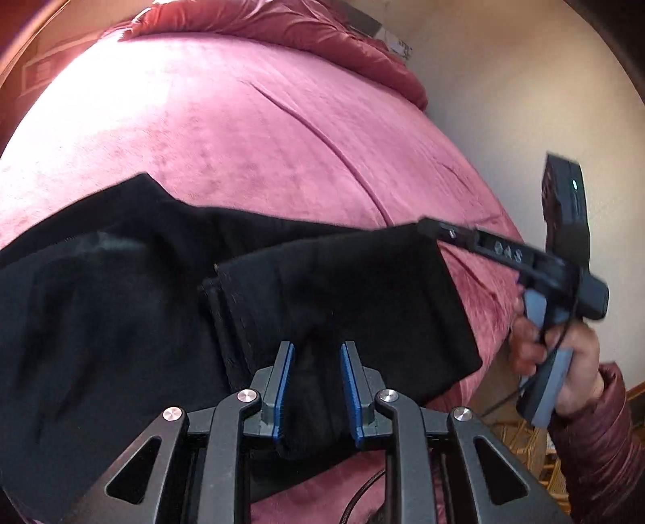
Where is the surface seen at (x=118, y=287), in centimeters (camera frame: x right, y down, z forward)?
(-13.4, 0.4, 12.7)

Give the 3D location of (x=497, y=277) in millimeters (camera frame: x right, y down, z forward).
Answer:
(431, -10, 476)

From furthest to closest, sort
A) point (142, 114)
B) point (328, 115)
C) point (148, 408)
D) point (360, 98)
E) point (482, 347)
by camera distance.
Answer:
1. point (360, 98)
2. point (328, 115)
3. point (482, 347)
4. point (142, 114)
5. point (148, 408)

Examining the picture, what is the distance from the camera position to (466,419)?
62 mm

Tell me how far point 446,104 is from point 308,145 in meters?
2.142

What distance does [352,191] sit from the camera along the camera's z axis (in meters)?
0.302

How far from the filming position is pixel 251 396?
0.077 m

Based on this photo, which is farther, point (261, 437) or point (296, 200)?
point (296, 200)

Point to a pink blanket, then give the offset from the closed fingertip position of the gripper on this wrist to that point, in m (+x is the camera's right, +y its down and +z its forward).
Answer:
[250,133], offset (-0.085, -0.225, 0.138)

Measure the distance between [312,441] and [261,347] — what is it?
7.1 cm

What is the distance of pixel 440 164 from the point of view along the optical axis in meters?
0.613

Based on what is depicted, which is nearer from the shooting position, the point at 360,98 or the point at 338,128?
the point at 338,128

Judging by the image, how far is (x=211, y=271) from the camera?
0.544ft

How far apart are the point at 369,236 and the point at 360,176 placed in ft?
0.530

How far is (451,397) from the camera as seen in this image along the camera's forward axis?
250 mm

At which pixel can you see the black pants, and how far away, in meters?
[169,290], 0.149 meters

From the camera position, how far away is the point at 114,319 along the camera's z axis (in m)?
0.121

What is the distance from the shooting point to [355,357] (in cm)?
10.7

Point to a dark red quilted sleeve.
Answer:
(604, 439)

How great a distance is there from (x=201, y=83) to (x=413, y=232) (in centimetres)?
41.4
